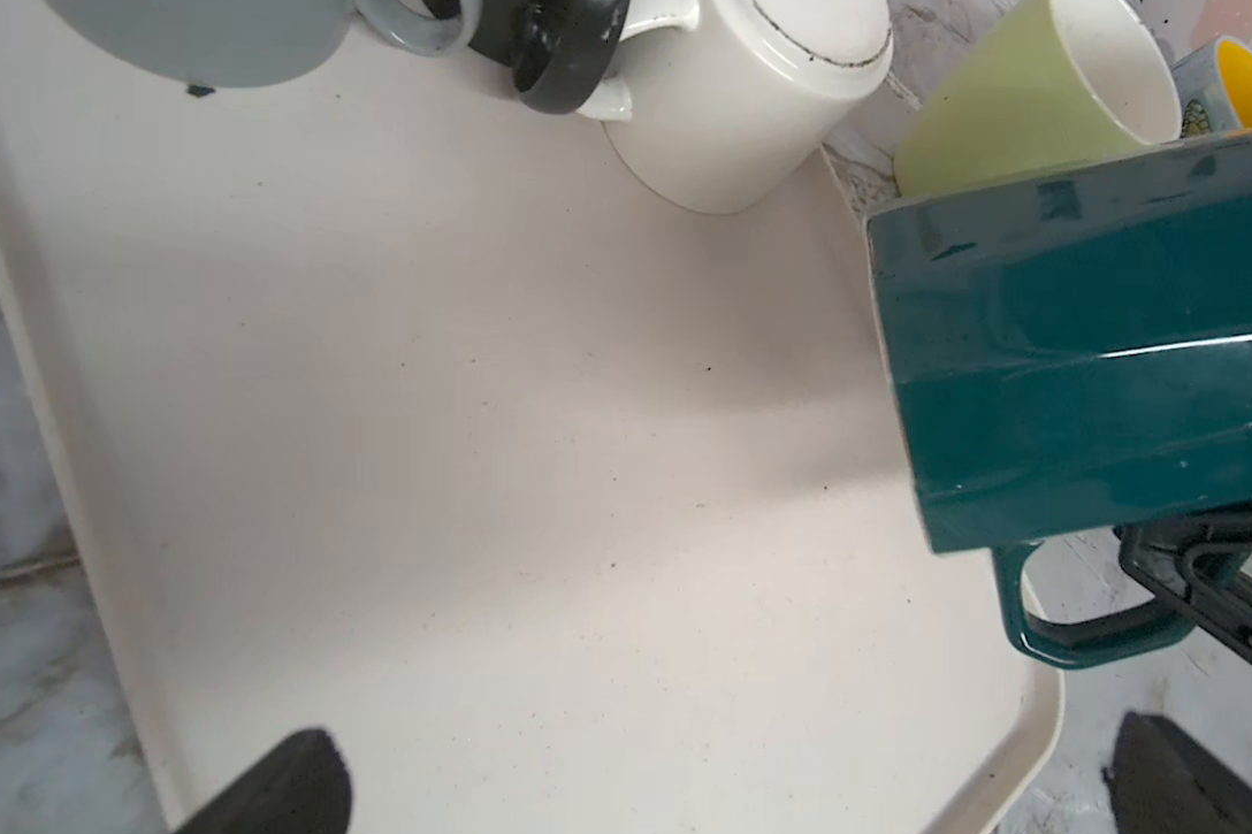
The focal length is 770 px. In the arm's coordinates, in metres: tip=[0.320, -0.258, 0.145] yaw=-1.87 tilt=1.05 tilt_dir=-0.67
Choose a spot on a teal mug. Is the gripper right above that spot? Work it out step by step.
Teal mug: at (1174, 337)
Spot straight below the gripper: (457, 758)
Offset right in the picture ≈ 0.082 m
Offset up in the picture ≈ 0.066 m
Picture right, in the arm's axes = (cos(yaw), sin(yaw)) = (cos(-1.87), sin(-1.87)) = (-0.295, -0.956)
Picture up, in the arm's axes = (-sin(yaw), cos(yaw)) = (0.956, -0.295)
Move = offset right × picture right + offset up × picture up = 0.082 × (-0.295, -0.956) + 0.066 × (0.956, -0.295) = (0.039, -0.098) m
Goal = tip + move = (0.320, -0.258) + (0.039, -0.098) = (0.359, -0.356) m
Distance to move = √(0.039² + (-0.098)²) = 0.105 m
Lined up (within 0.02 m)? 0.105 ≥ 0.02, so no
